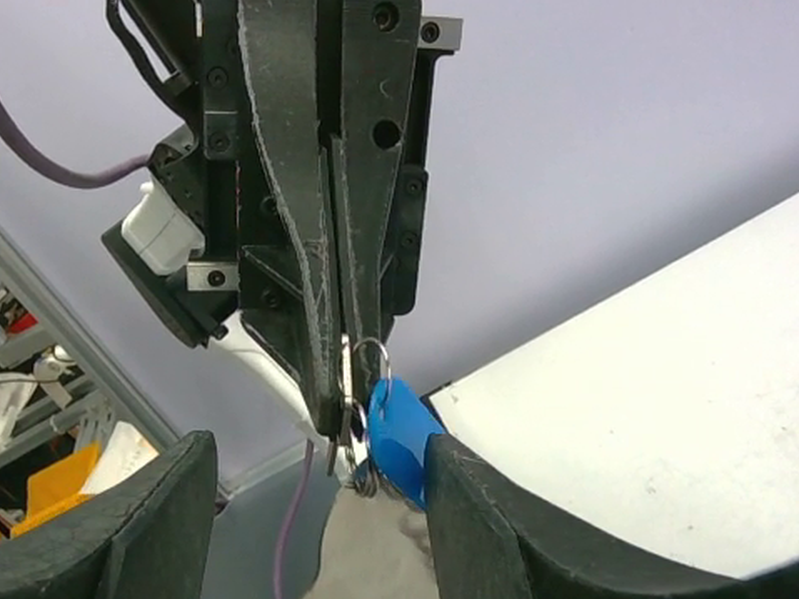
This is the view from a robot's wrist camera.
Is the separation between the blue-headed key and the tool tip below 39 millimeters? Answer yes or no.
yes
